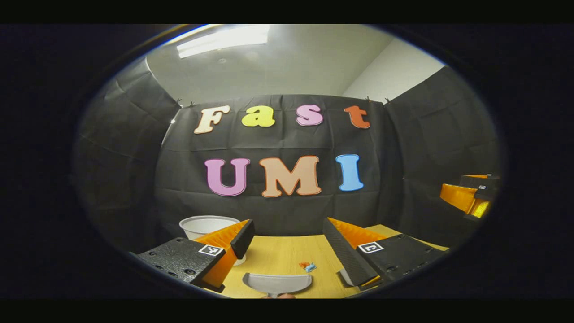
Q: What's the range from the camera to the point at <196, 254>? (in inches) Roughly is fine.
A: about 2 inches
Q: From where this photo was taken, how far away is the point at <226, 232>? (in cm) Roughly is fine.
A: about 11 centimeters
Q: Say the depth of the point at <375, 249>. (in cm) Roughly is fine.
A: about 6 centimeters
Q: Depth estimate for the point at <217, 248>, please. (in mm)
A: about 68 millimeters
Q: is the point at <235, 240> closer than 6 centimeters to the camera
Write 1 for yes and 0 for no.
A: 0
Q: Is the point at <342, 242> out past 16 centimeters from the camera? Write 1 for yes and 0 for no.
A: 0
